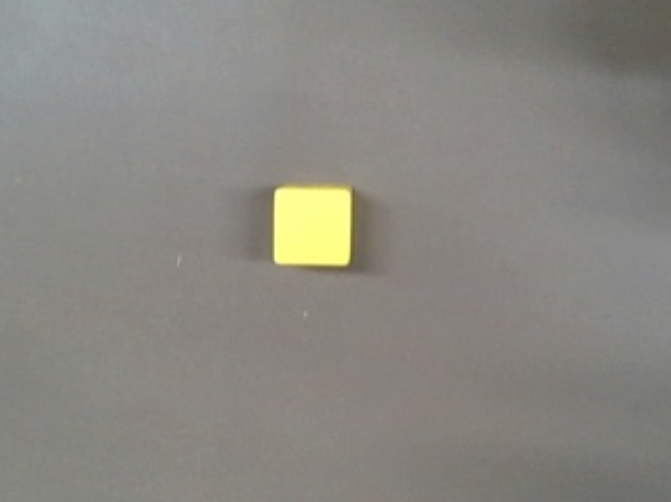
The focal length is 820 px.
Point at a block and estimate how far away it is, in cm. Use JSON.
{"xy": [313, 228], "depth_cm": 53.3}
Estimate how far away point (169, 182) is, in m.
0.590
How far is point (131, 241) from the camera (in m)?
0.597
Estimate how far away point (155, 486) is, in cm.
61.8
